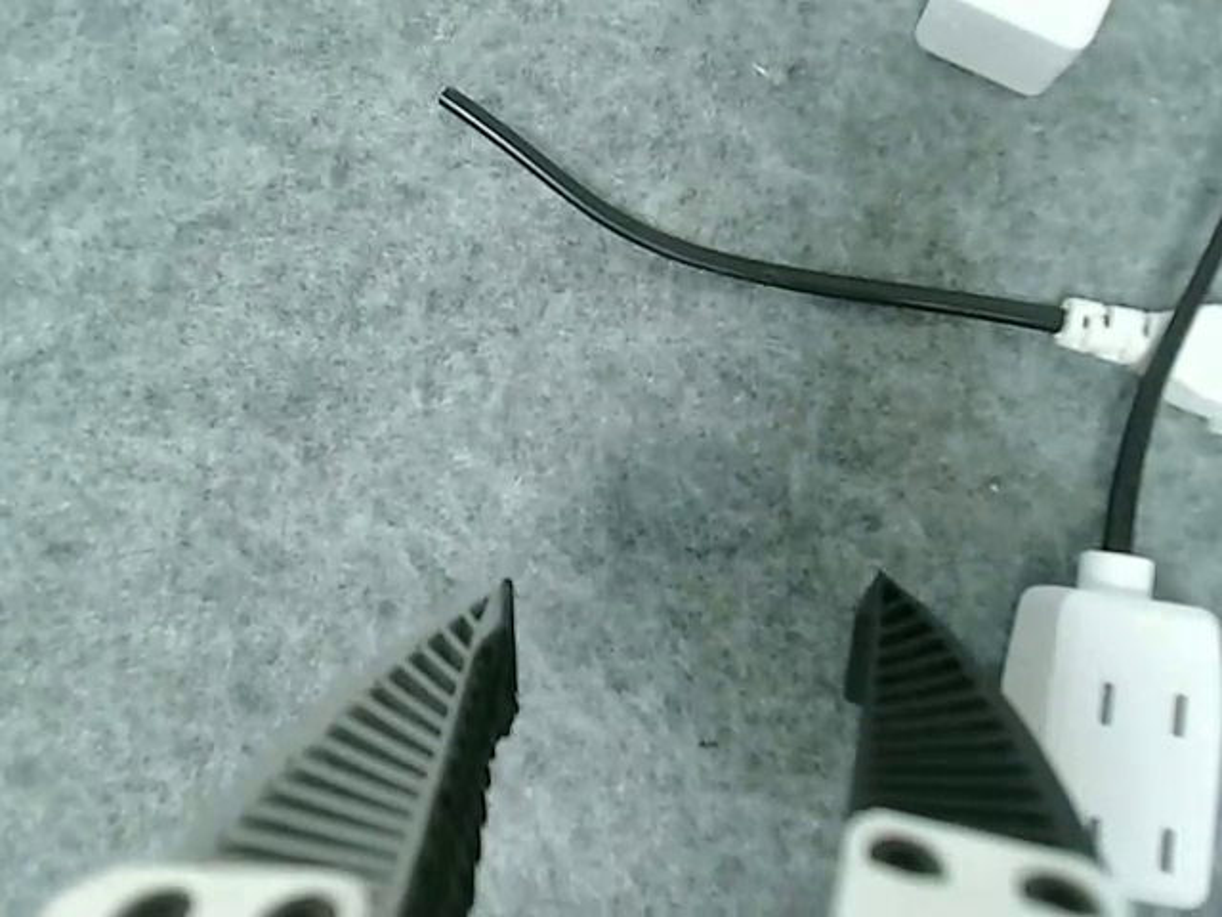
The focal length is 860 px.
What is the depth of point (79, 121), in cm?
17.9
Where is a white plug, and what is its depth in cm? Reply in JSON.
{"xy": [1020, 42], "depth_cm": 16.6}
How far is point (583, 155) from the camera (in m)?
0.177
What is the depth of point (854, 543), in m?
0.168
